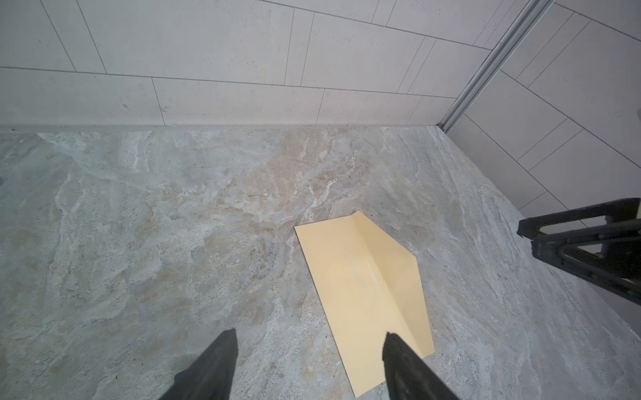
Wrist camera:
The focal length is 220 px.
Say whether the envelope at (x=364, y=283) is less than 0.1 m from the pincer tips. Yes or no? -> no
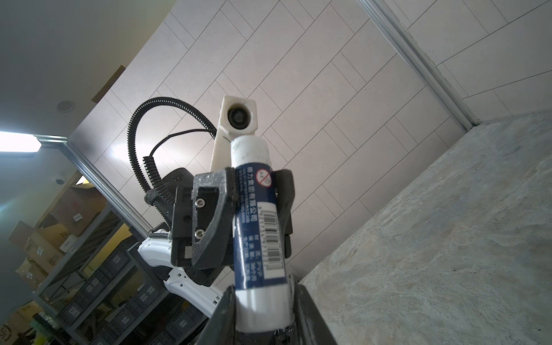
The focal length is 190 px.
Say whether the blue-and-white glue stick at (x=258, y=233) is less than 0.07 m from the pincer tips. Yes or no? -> yes
